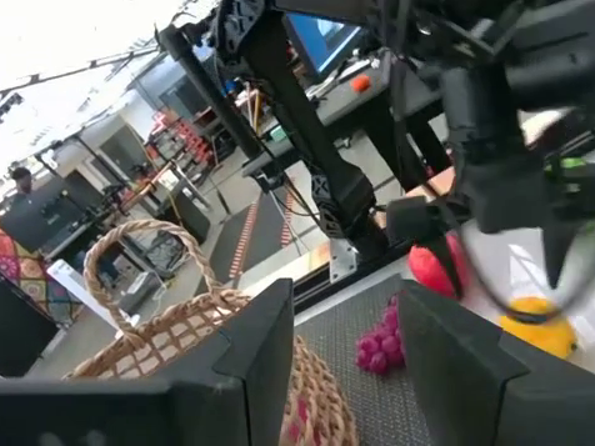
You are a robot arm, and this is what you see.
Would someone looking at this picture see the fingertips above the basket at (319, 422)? Yes.
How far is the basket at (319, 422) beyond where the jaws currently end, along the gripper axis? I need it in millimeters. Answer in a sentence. The gripper's remaining advance to be level with the basket at (319, 422) is 136 mm.
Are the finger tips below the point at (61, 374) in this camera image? No.
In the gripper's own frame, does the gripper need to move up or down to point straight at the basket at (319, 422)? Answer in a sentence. For pointing at the basket at (319, 422), the required vertical shift in gripper coordinates is down.
